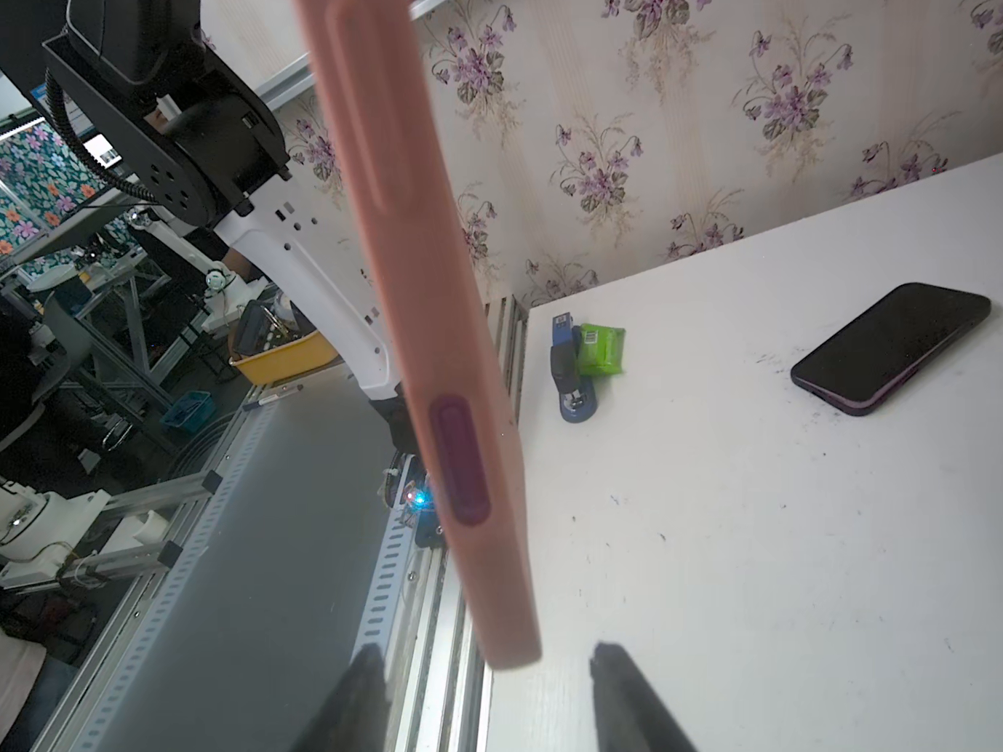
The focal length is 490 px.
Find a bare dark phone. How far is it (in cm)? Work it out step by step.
Pixel: (889, 350)
Edges: (819, 398), (959, 290)
Size in the image = √((959 − 819)² + (398 − 290)²) = 177 px
Actual size ≈ 15.7 cm
Distance from the camera = focal length × actual size ÷ size in the image = 490 × 15.7 ÷ 177 = 43.5 cm
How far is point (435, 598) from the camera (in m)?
0.475
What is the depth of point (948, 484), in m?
0.348
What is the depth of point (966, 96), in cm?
56.0
